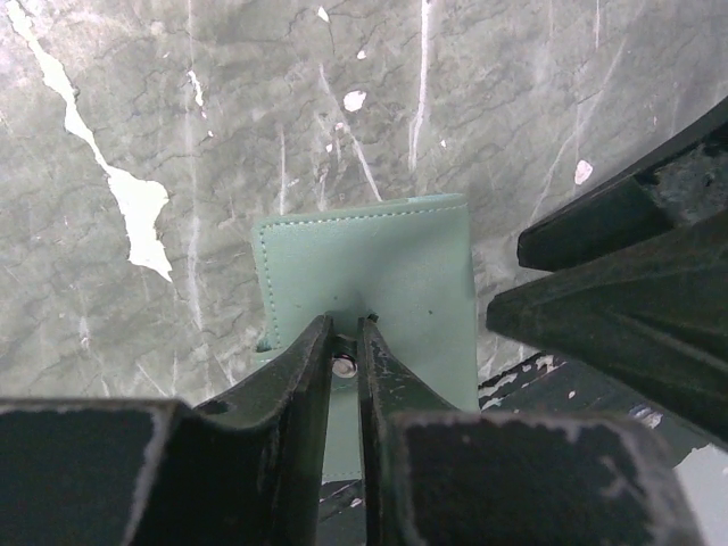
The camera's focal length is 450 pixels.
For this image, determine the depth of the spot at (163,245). 14.9 cm
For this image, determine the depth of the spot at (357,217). 14.2 cm
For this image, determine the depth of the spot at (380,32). 15.3 cm
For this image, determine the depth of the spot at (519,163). 18.2 cm
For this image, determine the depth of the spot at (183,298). 15.5 cm
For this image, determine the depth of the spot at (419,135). 16.6 cm
